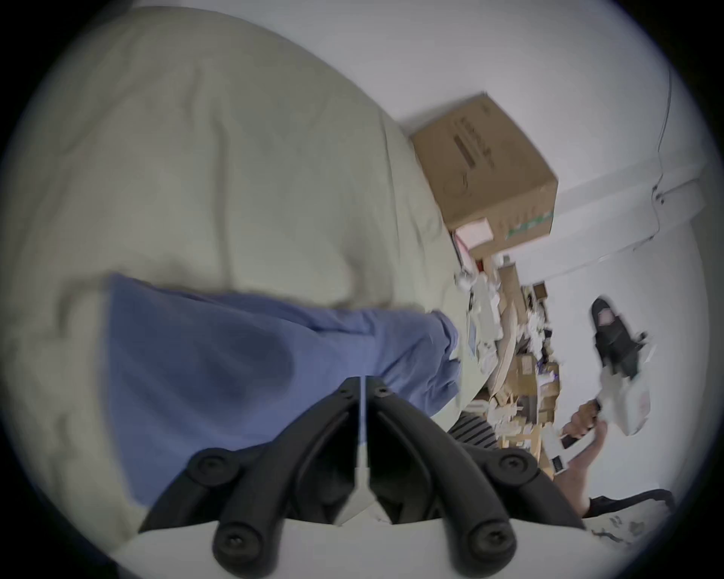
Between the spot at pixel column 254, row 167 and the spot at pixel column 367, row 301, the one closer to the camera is the spot at pixel column 254, row 167.
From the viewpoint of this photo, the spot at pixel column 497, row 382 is 0.985 meters away.
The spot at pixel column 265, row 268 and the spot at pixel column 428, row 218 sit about 0.553 meters from each other.
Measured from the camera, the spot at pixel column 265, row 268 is 0.175 meters away.
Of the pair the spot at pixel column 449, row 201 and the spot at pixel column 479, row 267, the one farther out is the spot at pixel column 479, row 267.
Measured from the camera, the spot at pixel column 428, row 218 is 0.605 meters away.
